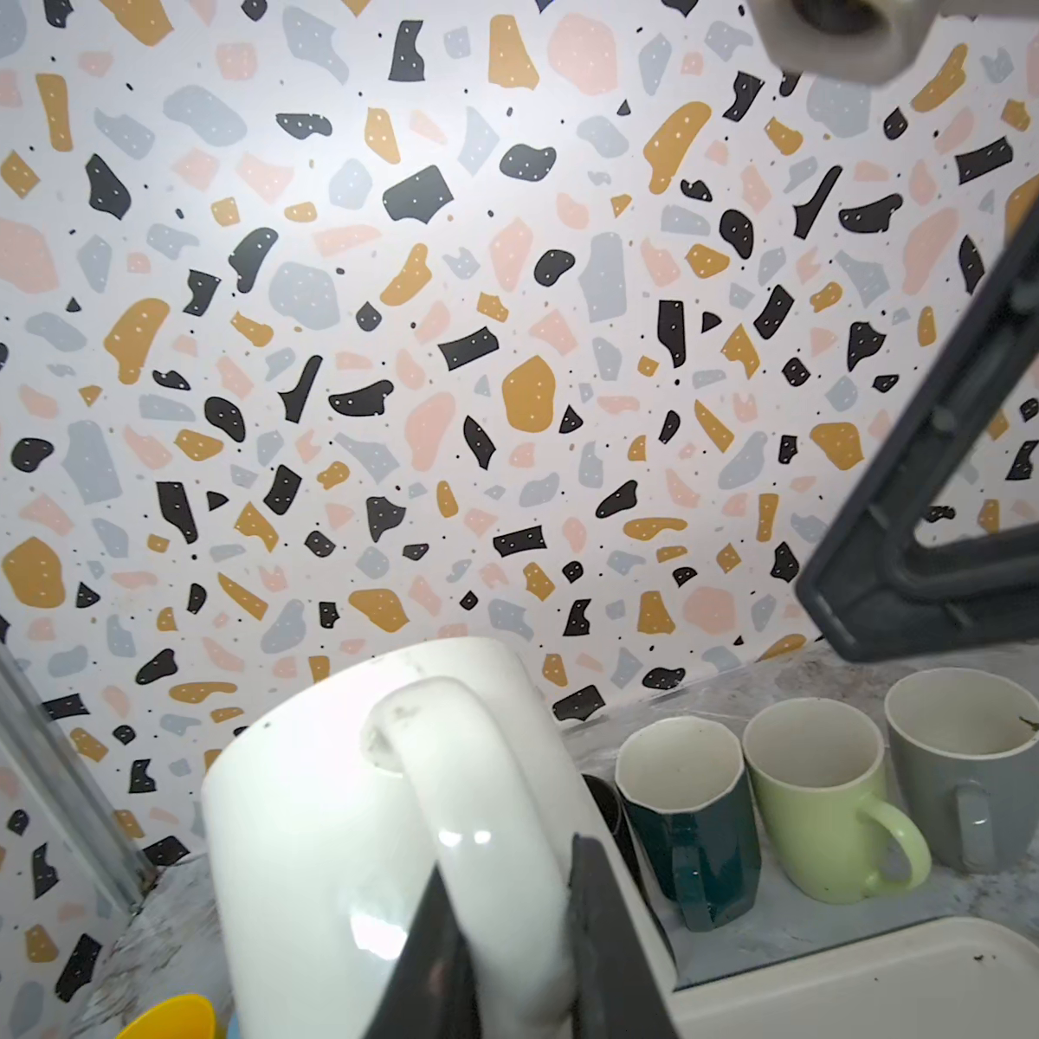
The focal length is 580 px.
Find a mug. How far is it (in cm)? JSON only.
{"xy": [815, 755], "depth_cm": 40.9}
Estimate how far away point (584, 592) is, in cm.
62.9
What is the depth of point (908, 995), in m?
0.325
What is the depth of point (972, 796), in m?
0.323
